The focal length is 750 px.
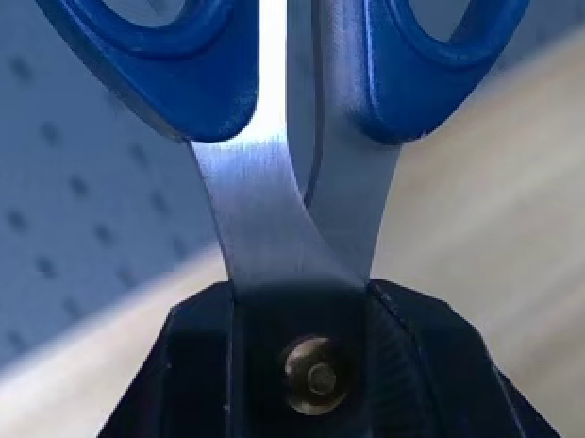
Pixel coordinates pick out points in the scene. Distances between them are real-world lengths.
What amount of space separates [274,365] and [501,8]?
0.181 feet

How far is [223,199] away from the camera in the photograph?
0.299 feet

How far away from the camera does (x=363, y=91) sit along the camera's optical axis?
0.309ft

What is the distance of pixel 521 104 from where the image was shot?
0.360 metres

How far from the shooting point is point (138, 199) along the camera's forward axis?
0.307 metres

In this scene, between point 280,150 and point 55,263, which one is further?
point 55,263

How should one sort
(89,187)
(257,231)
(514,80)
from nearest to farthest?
1. (257,231)
2. (89,187)
3. (514,80)

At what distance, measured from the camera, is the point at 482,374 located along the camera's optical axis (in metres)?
0.076

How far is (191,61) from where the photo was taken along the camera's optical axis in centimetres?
8.5

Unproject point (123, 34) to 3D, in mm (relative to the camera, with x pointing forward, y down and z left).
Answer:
(79, -20, 18)

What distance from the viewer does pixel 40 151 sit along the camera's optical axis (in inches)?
10.73

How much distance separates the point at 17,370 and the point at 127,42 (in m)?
0.260

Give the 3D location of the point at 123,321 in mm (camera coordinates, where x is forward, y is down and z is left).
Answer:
(314, 44, 72)

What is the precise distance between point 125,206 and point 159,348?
23.2 centimetres

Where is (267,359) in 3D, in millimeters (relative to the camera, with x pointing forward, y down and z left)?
(94, 18, 3)

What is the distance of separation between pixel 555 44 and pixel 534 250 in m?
0.140

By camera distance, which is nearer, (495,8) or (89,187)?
(495,8)

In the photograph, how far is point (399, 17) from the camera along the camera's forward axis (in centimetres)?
9.4

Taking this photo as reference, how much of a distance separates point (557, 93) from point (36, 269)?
249 millimetres

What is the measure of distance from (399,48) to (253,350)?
4.2 cm

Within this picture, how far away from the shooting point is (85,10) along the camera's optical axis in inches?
3.03

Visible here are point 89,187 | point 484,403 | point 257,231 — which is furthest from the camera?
point 89,187

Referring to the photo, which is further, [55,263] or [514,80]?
[514,80]
